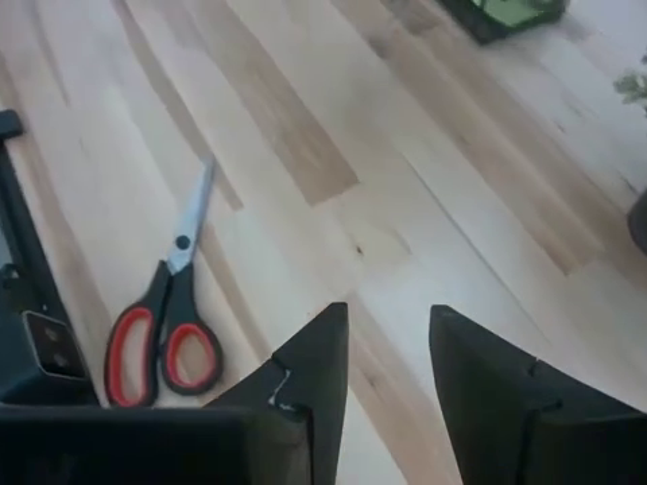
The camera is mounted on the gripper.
which is nearer, the point at (73, 182) or the point at (143, 318)
Answer:
The point at (143, 318) is closer to the camera.
camera to the point at (483, 342) distance pls
Give it in millimetres. No need to be exact.
Answer:
Close to 81 millimeters.
Would you say the point at (148, 247) lies more than 220 millimeters from where the camera is? Yes or no?
Answer:
yes
